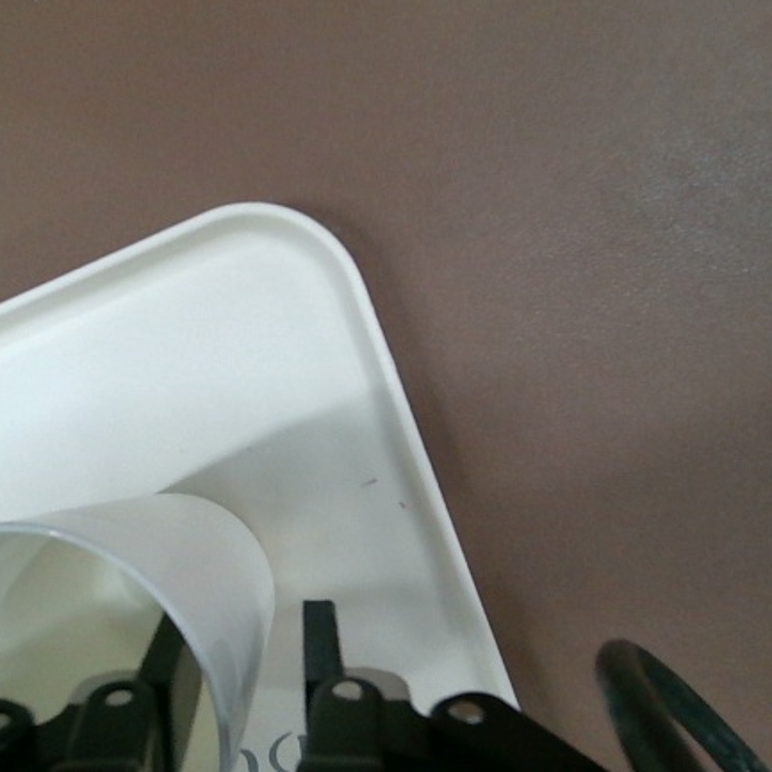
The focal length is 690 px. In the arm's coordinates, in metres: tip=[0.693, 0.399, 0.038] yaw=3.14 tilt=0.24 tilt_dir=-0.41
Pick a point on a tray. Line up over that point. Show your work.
Tray: at (211, 361)
Spot straight below the gripper: (247, 637)
Error right in the picture ≈ -0.019 m
Error up in the picture ≈ 0.066 m
Picture right, in the arm's axes = (cos(yaw), sin(yaw)) = (cos(3.14), sin(3.14)) = (-1.000, 0.002)
Picture up, in the arm's axes = (-sin(yaw), cos(yaw)) = (-0.002, -1.000)
Move = error right · picture right + error up · picture up = -0.019 · (-1.000, 0.002) + 0.066 · (-0.002, -1.000) = (0.019, -0.066) m
New position = tip + move = (0.693, 0.399) + (0.019, -0.066) = (0.712, 0.333) m
Distance to move = √(0.019² + (-0.066)²) = 0.069 m
Already lined up (within 0.02 m)? 0.069 ≥ 0.02, so no
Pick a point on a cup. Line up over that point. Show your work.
Cup: at (16, 610)
Spot straight below the gripper: (247, 637)
Error right in the picture ≈ -0.062 m
Error up in the picture ≈ 0.002 m
Picture right, in the arm's axes = (cos(yaw), sin(yaw)) = (cos(3.14), sin(3.14)) = (-1.000, 0.002)
Picture up, in the arm's axes = (-sin(yaw), cos(yaw)) = (-0.002, -1.000)
Move = error right · picture right + error up · picture up = -0.062 · (-1.000, 0.002) + 0.002 · (-0.002, -1.000) = (0.062, -0.002) m
New position = tip + move = (0.693, 0.399) + (0.062, -0.002) = (0.755, 0.397) m
Distance to move = √(0.062² + (-0.002)²) = 0.062 m
Already lined up (within 0.02 m)? 0.062 ≥ 0.02, so no
